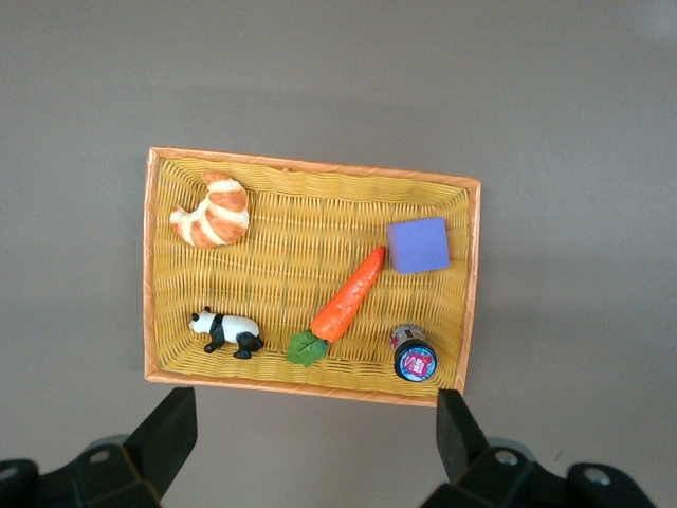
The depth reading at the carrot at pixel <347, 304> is fifty-two centimetres.
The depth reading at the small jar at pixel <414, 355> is forty-seven centimetres.
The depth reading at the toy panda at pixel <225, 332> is fifty-two centimetres.
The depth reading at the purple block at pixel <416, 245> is forty-eight centimetres.
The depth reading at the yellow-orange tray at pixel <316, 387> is fifty centimetres.
